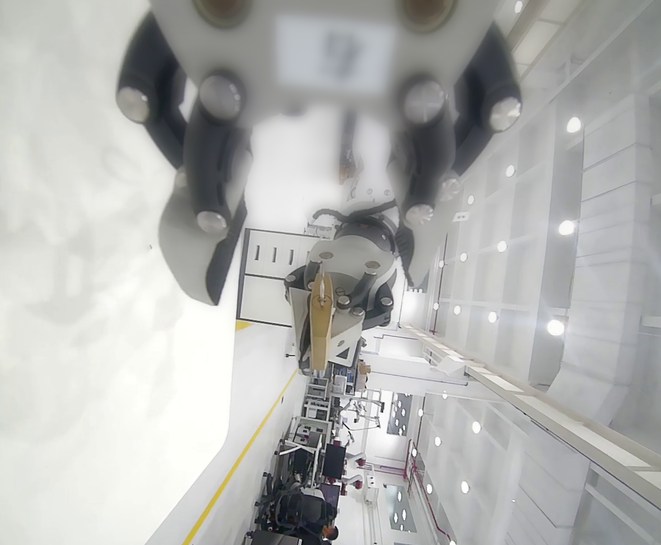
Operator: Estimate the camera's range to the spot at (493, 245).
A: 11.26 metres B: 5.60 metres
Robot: B
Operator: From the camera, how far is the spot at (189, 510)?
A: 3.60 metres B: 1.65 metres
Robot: B
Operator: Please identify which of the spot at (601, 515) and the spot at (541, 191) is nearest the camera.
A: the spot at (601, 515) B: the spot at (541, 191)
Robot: A
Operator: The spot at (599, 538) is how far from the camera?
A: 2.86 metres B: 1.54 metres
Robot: A
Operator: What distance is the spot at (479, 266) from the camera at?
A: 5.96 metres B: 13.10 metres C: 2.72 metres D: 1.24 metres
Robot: A
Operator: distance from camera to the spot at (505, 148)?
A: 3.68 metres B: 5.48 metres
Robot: B
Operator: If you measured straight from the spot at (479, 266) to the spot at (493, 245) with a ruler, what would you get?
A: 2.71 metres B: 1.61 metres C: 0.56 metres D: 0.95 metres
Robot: C
